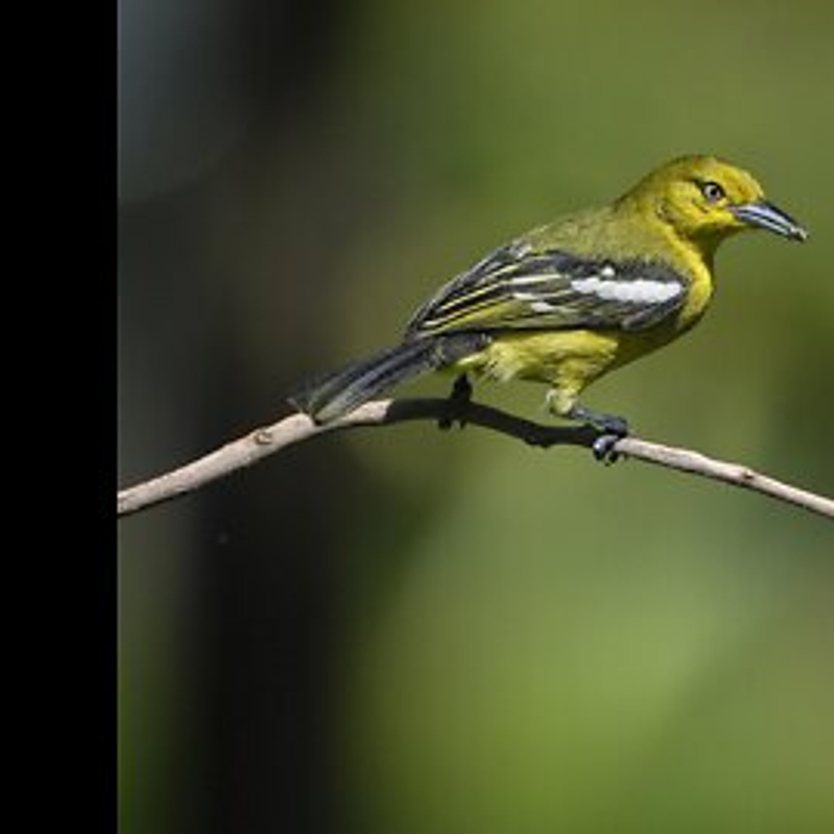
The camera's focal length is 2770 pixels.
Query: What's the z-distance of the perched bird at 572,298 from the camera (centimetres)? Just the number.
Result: 66.6
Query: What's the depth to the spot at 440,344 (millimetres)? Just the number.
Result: 645
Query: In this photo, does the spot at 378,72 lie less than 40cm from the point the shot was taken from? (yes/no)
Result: No.
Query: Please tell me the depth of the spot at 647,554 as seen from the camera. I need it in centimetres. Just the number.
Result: 83.4
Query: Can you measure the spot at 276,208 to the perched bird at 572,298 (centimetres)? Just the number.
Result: 22.3
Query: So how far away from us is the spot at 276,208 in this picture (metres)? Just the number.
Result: 0.860
